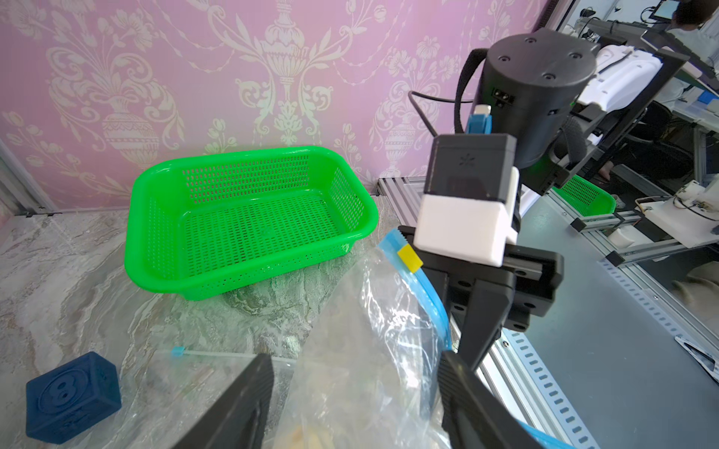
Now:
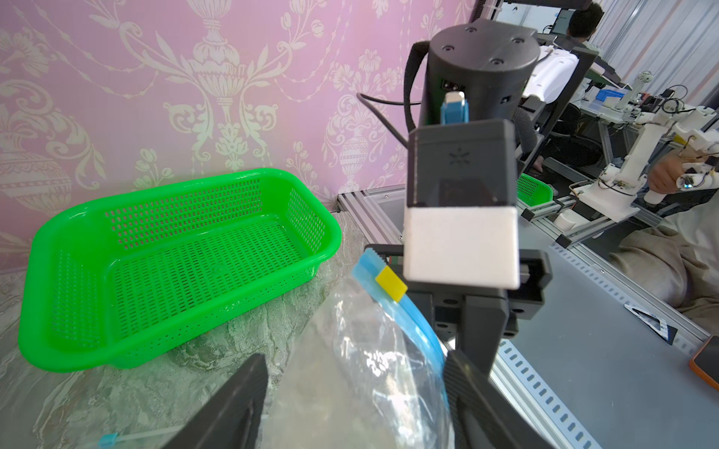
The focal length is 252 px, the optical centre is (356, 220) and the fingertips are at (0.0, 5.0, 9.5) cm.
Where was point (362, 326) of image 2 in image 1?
[382, 287]
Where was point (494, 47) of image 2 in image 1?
[549, 61]
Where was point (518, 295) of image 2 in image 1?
[531, 291]
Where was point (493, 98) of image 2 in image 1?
[539, 110]
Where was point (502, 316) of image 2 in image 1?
[506, 301]
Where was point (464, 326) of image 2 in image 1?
[469, 305]
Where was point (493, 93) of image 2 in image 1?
[540, 106]
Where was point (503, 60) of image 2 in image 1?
[556, 75]
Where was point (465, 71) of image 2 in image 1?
[516, 83]
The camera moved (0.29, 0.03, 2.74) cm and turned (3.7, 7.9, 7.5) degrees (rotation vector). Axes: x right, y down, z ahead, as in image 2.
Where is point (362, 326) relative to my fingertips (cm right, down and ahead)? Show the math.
Same point in image 1: (382, 287)
Lens distortion: small
Corrected for the turn = (382, 287) rotated by (-3.7, -7.9, -7.5) degrees = (357, 302)
Disparity in y = 302 − 326 = -24 px
Pixels from centre = 302 − 220 = 82 px
Depth = (focal length × move down − pixels from centre × move ahead) / disparity = (252 × 0.03 − 82 × 2.74) / (-24) = (7.56 − 224.68) / (-24) = -217.12 / (-24) = 9.0 cm
Right of the camera ≈ 0.2 cm
Down from the camera ≈ 3.6 cm
From the fingertips = (right, down, depth) − fingertips = (0.2, 3.6, 9.0) − (0.0, 5.0, 9.5) = (0.2, -1.4, -0.5) cm
Between the fingers? maybe
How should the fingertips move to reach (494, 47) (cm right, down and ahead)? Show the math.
Same point in image 1: (549, 61)
Lens distortion: small
Corrected for the turn = (549, 61) rotated by (-3.7, -7.9, -7.5) degrees = (475, 76)
Disparity in y = 76 − 47 = 29 px
Pixels from centre = 76 − 220 = -144 px
Depth = (focal length × move down − pixels from centre × move ahead) / disparity = (252 × 0.03 − (-144) × 2.74) / 29 = (7.56 − (-394.56)) / 29 = 402.12 / 29 = 13.9 cm
Right of the camera ≈ 7.6 cm
Down from the camera ≈ -8.9 cm
From the fingertips = (right, down, depth) − fingertips = (7.6, -8.9, 13.9) − (0.0, 5.0, 9.5) = (7.6, -13.9, 4.4) cm
Between the fingers? no
